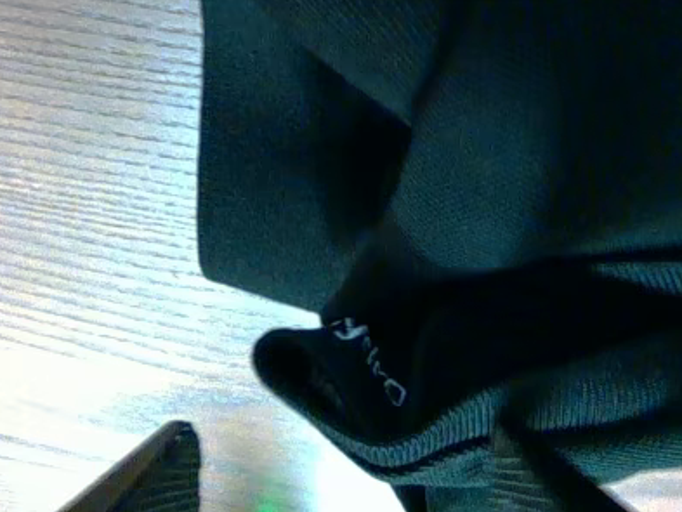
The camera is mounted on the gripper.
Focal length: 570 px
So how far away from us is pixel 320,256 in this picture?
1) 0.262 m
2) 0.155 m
2)
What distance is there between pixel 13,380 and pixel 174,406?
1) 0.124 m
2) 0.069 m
2)
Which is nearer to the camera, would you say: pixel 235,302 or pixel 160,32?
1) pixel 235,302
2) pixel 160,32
2)
